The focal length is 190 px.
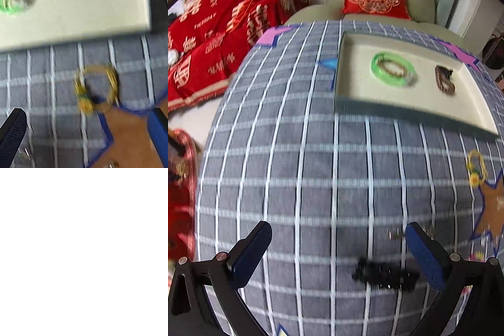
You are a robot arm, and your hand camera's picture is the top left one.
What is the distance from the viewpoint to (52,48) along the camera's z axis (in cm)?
24.5

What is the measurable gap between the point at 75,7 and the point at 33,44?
77 mm

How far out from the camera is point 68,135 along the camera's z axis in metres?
0.225

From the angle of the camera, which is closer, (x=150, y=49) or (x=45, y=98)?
(x=150, y=49)

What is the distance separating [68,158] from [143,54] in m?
0.154

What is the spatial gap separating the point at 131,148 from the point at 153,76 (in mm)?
84

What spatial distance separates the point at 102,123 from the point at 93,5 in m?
0.148

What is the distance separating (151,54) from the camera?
0.652 feet

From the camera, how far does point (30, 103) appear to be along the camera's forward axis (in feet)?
0.818

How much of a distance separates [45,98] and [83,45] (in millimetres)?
84

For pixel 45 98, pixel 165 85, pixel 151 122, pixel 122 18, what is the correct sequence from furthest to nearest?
pixel 45 98, pixel 122 18, pixel 165 85, pixel 151 122

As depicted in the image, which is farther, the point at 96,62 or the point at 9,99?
the point at 9,99

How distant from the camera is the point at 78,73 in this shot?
0.229 metres

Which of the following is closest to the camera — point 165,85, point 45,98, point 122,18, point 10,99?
point 165,85

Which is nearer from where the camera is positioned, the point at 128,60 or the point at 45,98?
the point at 128,60

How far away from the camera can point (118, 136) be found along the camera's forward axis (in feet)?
0.668

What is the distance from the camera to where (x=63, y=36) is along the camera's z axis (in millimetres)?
239

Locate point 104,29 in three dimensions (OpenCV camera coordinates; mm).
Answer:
(25, -66, 220)

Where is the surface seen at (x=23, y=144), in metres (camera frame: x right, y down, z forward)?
(-0.085, 0.088, 0.247)

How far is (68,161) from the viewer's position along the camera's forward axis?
0.726 ft

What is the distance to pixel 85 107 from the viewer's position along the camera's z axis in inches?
8.43

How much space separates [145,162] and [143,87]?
8.5 cm

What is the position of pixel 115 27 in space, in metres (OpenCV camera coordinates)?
(0.039, -0.068, 0.216)
